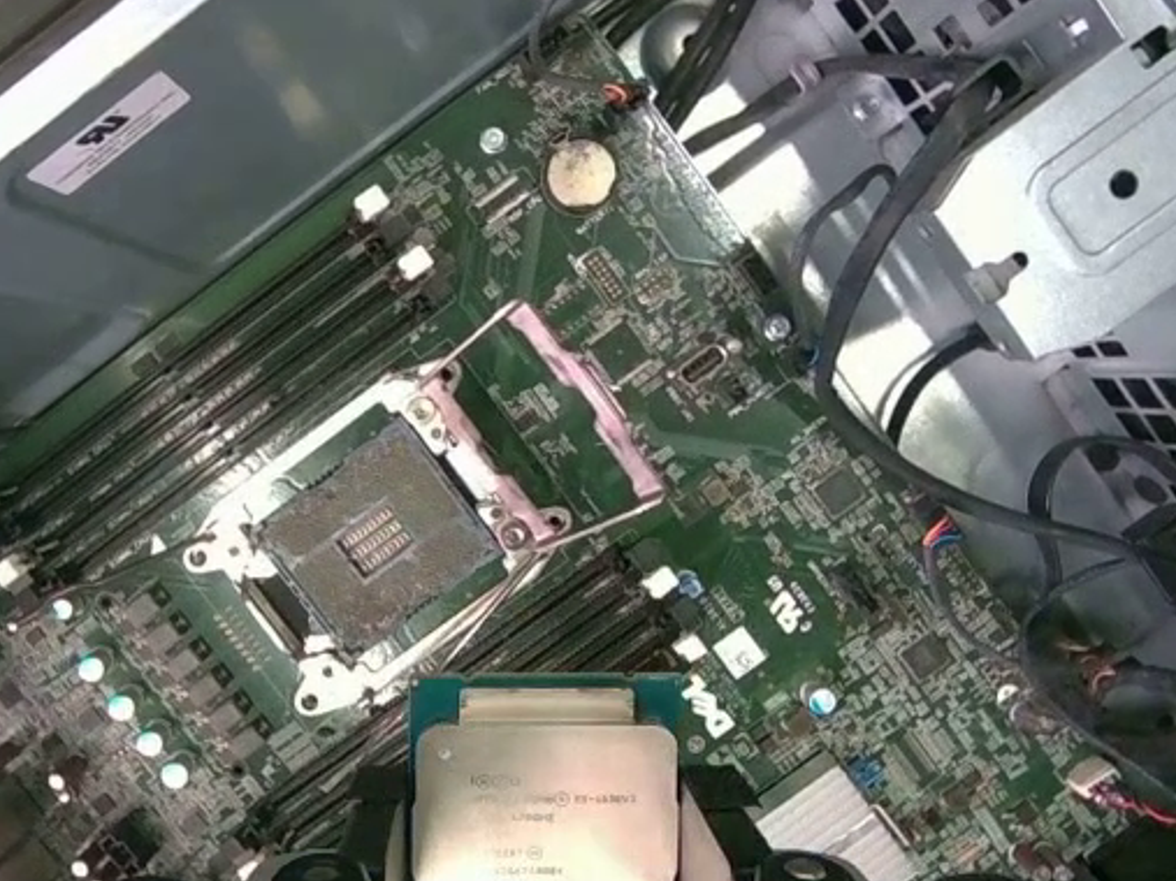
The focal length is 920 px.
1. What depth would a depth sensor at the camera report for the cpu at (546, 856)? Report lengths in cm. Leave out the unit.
14.4
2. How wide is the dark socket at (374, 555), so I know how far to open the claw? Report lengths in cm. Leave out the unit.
5.8
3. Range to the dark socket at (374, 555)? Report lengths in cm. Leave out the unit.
27.9
